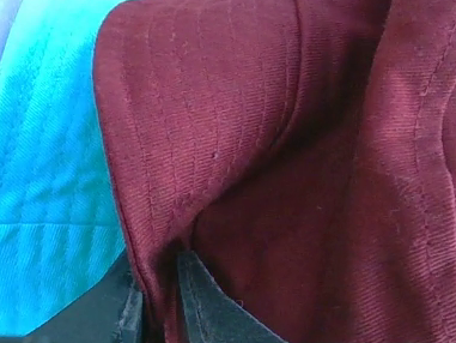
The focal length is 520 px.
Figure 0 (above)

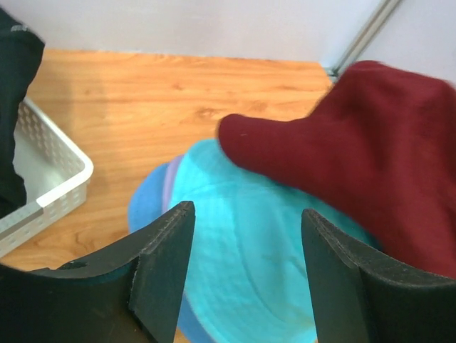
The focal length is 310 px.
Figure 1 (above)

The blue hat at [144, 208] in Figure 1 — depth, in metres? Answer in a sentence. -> The blue hat at [144, 208] in Figure 1 sits about 0.244 m away.
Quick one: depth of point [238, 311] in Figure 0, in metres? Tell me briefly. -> Estimated at 0.095 m.
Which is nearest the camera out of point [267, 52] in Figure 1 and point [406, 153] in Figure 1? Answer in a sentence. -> Point [406, 153] in Figure 1 is the nearer one.
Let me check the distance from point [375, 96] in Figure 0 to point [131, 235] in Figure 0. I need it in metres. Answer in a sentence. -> That's roughly 0.064 m.
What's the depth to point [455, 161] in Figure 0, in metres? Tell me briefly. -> Somewhere near 0.122 m.
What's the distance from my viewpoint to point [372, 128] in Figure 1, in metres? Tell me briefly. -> Estimated at 0.151 m.
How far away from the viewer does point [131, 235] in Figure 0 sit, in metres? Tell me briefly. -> Somewhere near 0.107 m.
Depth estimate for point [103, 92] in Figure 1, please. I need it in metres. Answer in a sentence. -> That's 0.506 m.
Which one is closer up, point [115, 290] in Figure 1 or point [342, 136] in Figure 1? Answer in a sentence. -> The closer one is point [115, 290] in Figure 1.
